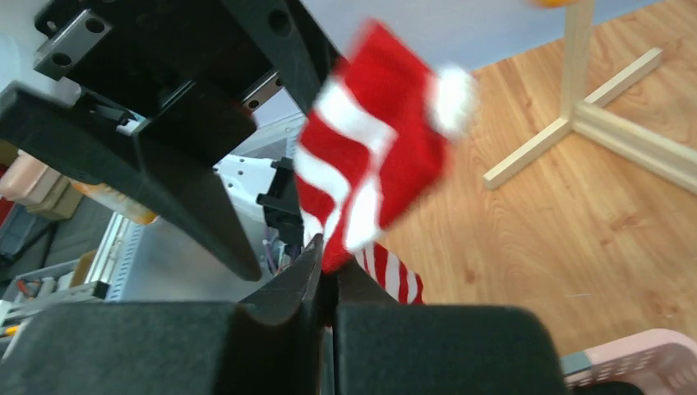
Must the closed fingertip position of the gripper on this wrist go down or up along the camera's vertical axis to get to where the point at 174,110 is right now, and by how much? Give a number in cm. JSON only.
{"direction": "up", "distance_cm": 5.9}

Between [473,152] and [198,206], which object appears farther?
[473,152]

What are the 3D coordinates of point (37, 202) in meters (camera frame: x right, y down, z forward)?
(-2.075, 0.043, 2.357)

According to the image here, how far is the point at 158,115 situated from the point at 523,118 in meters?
0.47

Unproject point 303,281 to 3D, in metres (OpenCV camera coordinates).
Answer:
(-0.011, 0.022, 0.091)

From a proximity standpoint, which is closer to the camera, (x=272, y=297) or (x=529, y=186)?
(x=272, y=297)

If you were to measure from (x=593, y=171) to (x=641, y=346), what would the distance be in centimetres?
22.9

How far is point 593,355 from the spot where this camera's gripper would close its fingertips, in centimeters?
23.6

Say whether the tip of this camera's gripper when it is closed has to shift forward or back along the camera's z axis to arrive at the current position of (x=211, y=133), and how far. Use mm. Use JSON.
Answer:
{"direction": "forward", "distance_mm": 39}

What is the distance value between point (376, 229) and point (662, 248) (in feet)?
1.32

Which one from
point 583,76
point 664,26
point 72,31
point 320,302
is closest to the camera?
point 320,302

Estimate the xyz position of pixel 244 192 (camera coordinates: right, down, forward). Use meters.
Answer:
(-0.112, -0.003, 0.392)

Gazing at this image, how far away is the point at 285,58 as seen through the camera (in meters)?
0.13

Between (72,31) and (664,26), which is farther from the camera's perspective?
(664,26)

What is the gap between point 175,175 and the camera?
166mm

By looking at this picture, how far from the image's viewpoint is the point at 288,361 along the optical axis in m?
0.05

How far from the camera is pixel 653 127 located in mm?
411

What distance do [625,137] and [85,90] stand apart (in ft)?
1.58

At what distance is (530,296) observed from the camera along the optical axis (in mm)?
369

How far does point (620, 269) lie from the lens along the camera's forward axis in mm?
349

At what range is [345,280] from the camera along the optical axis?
93 millimetres

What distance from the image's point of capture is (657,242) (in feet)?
1.14

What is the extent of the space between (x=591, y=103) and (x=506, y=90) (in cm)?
12.2

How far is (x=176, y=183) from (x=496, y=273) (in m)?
0.35

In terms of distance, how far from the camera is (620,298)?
336 mm

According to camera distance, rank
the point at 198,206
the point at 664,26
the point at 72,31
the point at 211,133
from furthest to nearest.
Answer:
the point at 664,26
the point at 211,133
the point at 198,206
the point at 72,31

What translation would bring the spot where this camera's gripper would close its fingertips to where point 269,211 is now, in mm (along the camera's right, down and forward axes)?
(-78, -2, 240)
